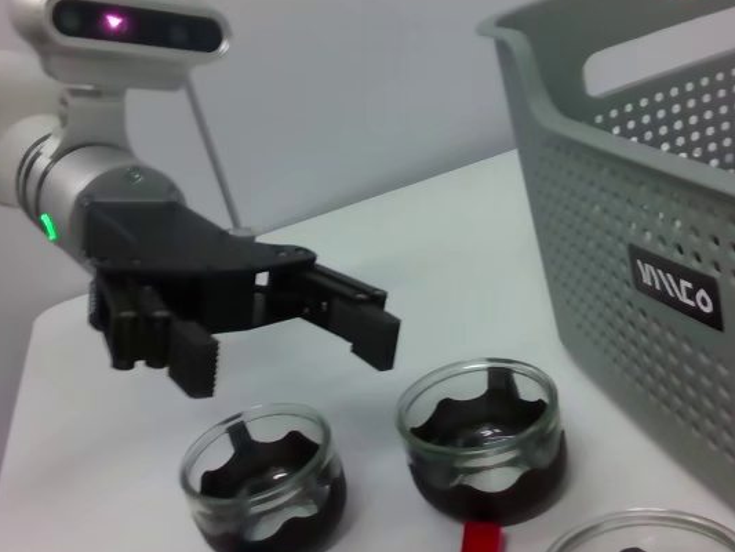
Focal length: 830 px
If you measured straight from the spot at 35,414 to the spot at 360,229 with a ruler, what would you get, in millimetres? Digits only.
313
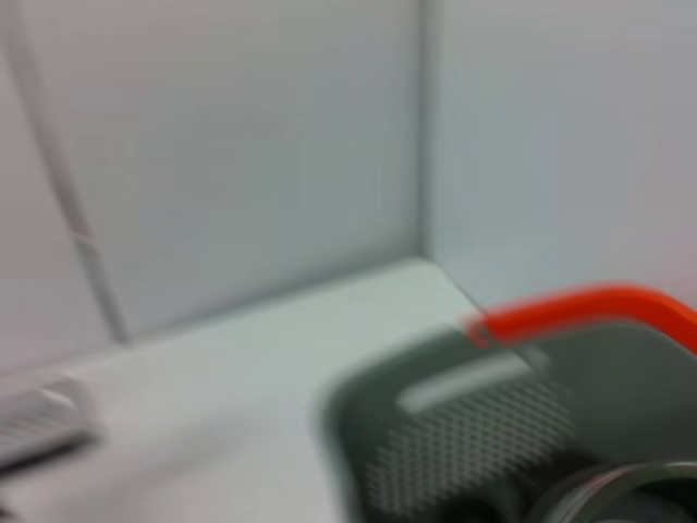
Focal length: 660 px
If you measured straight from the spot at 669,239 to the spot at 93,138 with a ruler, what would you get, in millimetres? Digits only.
490
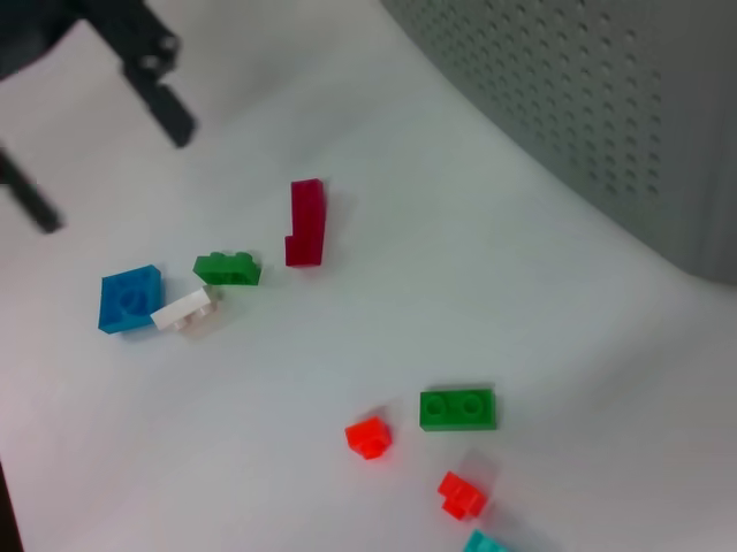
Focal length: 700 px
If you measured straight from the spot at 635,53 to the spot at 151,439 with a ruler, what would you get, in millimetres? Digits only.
280
